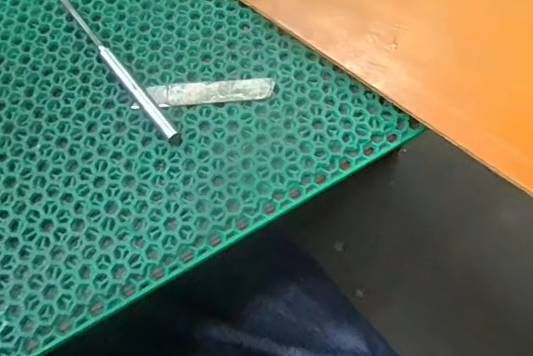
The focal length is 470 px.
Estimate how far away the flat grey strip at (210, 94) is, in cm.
35.2
